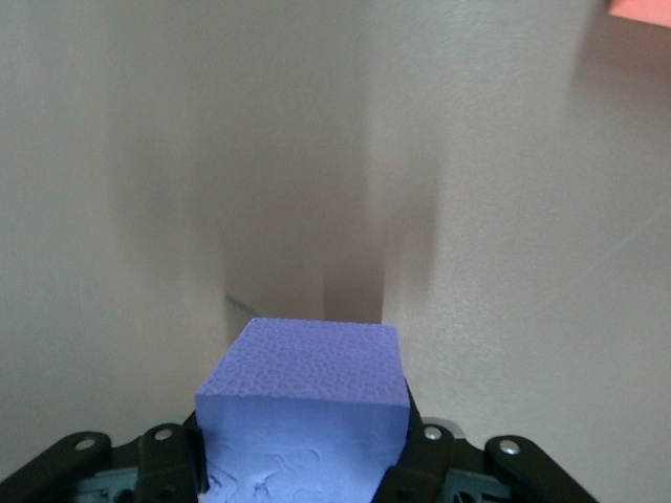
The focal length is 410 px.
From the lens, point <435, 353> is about 191 mm away.
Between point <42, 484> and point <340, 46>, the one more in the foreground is point <42, 484>.
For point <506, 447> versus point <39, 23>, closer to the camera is point <506, 447>.
